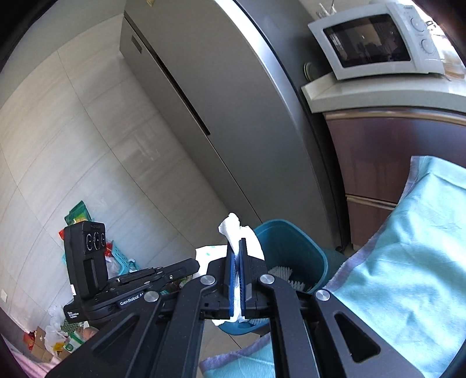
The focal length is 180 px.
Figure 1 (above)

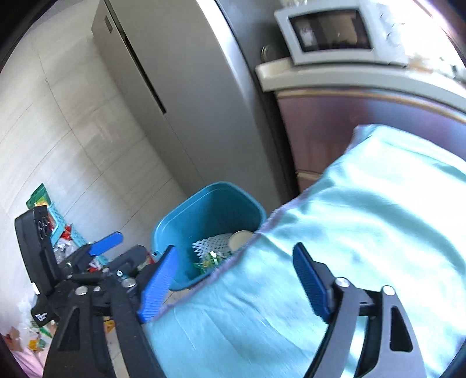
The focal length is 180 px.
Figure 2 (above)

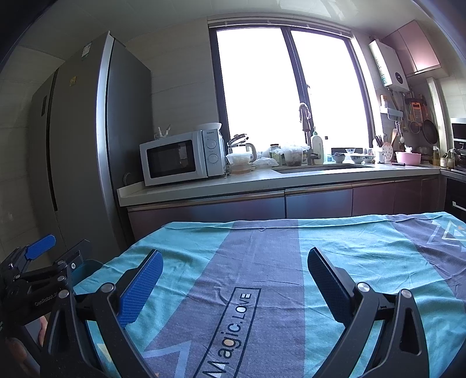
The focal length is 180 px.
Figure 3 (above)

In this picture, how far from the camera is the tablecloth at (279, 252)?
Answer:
About 328 millimetres.
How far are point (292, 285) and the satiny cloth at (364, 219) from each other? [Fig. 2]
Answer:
About 98 millimetres.
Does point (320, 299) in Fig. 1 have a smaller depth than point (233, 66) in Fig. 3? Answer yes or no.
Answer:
Yes.
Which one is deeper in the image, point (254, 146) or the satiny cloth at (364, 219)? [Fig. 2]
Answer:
Point (254, 146).
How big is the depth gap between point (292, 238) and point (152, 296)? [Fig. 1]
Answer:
About 266 millimetres.
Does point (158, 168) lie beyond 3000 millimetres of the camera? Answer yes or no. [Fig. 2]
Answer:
No.
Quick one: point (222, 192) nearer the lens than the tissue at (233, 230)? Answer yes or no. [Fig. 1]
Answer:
No.
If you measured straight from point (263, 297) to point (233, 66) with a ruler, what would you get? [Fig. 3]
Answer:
About 1592 millimetres.
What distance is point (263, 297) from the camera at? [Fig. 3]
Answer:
About 221 millimetres.
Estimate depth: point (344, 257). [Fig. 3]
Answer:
About 267 millimetres.
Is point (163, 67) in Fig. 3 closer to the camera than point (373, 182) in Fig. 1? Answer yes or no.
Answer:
No.
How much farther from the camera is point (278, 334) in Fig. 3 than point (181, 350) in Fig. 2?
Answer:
33 millimetres.
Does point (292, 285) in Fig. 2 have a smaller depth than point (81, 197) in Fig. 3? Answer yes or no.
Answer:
Yes.
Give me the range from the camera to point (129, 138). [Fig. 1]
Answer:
About 1014 millimetres.
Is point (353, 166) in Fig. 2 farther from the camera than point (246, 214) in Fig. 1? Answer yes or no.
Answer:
No.
